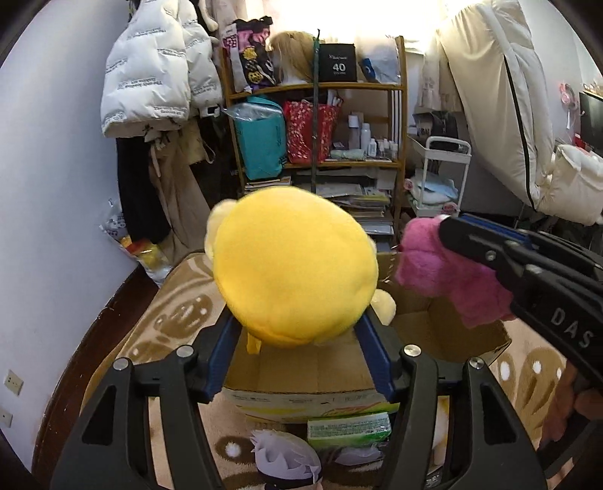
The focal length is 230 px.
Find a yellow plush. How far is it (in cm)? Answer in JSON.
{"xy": [296, 271], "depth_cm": 9.3}
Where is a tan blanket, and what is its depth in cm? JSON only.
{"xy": [189, 303], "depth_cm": 36.4}
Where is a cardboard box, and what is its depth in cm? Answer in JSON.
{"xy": [285, 397], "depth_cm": 13.4}
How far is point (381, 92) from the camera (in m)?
0.88
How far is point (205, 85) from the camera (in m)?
0.62
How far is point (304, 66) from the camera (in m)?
0.69
